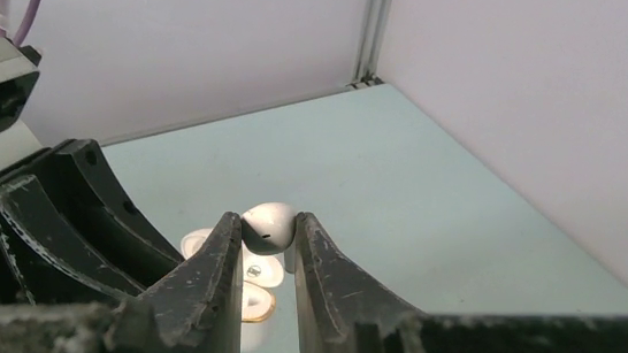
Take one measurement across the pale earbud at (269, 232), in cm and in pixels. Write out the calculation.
Physical size ≈ 1.5 cm
Edge pixels: (269, 202), (269, 254)
Size in pixels = 254 - 202 = 52 px
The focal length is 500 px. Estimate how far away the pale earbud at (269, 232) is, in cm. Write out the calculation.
Depth = focal length × physical size / size in pixels = 500 × 1.5 / 52 = 14.4 cm
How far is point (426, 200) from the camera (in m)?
0.704
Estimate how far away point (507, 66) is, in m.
0.697
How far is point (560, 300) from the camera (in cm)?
58.8
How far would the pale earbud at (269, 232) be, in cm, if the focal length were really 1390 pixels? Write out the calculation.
Depth = focal length × physical size / size in pixels = 1390 × 1.5 / 52 = 40.1 cm
